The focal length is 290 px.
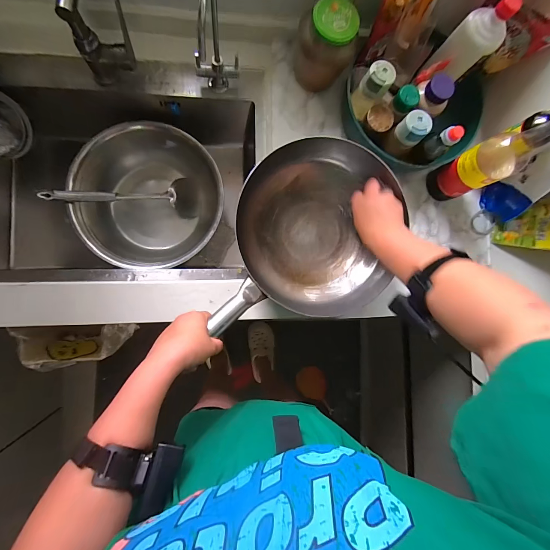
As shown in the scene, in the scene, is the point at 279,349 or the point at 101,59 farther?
the point at 279,349

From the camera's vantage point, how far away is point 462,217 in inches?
26.99

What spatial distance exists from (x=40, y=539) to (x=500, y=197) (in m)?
0.914

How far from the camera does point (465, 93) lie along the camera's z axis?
61.5cm

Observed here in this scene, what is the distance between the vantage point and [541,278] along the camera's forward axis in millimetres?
677

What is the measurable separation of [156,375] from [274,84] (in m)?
0.614

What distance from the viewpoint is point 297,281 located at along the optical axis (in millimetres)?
597

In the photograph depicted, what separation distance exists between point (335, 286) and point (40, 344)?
2.176 feet

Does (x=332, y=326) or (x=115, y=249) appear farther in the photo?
(x=332, y=326)

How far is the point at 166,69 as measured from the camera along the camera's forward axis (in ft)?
1.909

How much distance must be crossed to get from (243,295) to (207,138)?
1.690ft

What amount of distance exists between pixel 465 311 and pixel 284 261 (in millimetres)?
335

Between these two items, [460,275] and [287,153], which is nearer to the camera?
[460,275]

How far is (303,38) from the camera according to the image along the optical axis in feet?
1.769

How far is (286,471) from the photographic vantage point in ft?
0.784

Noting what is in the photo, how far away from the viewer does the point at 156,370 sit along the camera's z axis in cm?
35.8

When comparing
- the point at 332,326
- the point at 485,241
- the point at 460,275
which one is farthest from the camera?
the point at 332,326

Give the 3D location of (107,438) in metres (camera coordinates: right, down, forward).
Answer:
(-0.180, 0.174, 0.311)

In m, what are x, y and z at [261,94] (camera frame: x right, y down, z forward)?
(-0.031, -0.389, 0.624)

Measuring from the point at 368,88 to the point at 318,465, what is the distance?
1.923 ft

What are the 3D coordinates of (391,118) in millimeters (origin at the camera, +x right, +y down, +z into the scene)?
(216, -293, 551)

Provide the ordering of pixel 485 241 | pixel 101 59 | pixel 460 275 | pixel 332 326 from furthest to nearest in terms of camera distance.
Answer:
pixel 332 326, pixel 485 241, pixel 101 59, pixel 460 275

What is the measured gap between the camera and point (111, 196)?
0.661m
